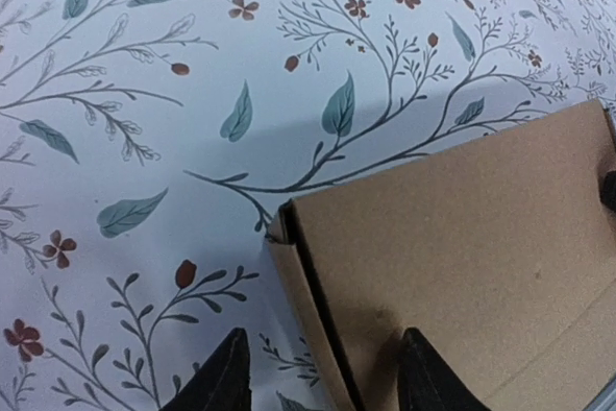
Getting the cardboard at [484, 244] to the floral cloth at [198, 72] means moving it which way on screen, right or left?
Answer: left
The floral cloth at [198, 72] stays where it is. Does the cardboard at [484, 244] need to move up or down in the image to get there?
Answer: up
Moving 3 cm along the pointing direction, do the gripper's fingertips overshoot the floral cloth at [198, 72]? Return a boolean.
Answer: false
